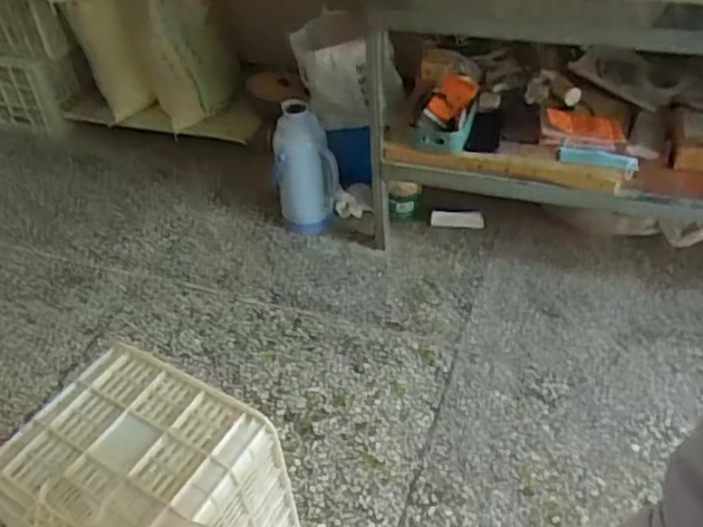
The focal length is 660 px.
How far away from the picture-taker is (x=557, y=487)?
4.550 feet

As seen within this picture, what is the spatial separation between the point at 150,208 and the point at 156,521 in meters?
1.482

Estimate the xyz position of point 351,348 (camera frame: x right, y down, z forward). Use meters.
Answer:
(0.001, 0.213, 1.670)

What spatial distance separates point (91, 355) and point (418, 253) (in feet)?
3.096

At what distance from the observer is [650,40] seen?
1.440 metres

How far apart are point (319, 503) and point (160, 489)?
22.50 inches

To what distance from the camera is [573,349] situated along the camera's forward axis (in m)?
1.651

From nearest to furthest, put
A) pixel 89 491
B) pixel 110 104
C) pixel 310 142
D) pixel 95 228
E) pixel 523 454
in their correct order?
pixel 89 491, pixel 523 454, pixel 310 142, pixel 95 228, pixel 110 104

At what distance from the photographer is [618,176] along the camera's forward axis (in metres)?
1.694

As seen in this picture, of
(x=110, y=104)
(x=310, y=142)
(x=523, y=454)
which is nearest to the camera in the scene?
(x=523, y=454)

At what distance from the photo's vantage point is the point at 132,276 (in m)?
1.894

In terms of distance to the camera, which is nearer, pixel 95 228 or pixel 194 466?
pixel 194 466

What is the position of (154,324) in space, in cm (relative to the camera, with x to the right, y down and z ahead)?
(-52.6, 16.3, 175.2)

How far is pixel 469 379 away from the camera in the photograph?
159.5cm

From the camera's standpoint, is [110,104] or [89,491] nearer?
[89,491]

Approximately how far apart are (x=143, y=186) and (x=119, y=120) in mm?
426

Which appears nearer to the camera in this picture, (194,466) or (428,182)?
(194,466)

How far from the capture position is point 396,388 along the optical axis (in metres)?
1.580

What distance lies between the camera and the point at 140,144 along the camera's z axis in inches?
93.35

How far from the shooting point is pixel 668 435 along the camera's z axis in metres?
1.474

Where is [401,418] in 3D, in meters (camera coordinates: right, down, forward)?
(0.114, 0.353, 1.518)

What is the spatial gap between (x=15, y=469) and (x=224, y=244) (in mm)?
1157

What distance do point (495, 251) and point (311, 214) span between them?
549mm
